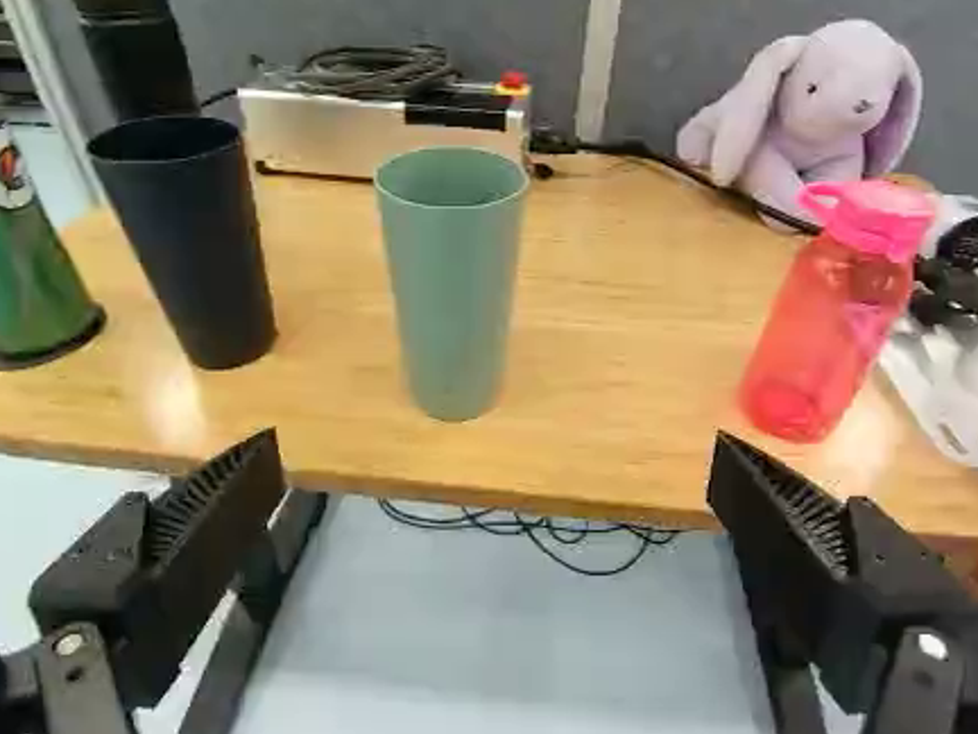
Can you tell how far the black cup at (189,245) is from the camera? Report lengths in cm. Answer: about 34.0 centimeters
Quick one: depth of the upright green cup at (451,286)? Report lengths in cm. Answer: about 30.2 centimeters
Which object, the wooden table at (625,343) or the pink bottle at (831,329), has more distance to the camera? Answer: the wooden table
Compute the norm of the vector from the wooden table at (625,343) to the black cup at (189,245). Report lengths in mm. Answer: about 327 millimeters
